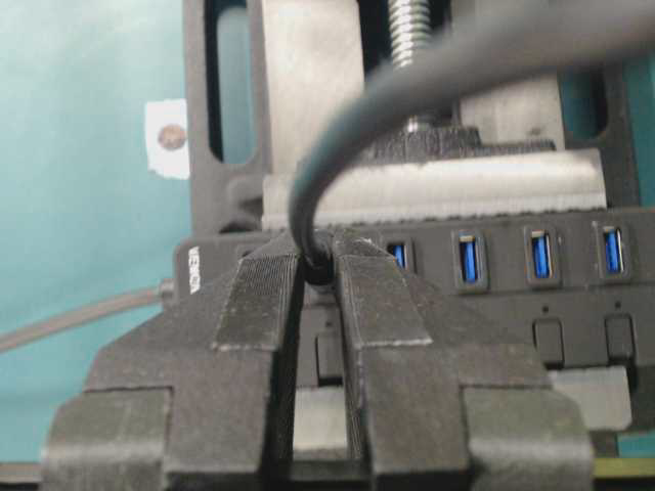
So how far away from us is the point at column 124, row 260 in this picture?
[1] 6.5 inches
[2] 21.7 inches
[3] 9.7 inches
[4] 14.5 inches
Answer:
3
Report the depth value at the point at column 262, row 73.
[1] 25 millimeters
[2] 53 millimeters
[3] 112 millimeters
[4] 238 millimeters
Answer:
4
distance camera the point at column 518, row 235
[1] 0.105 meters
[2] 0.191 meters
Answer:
2
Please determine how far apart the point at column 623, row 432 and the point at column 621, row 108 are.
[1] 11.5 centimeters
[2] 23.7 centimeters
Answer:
1
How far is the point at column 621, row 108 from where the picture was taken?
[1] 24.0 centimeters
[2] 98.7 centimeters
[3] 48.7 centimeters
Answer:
1
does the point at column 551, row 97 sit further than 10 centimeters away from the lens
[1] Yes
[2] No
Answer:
1
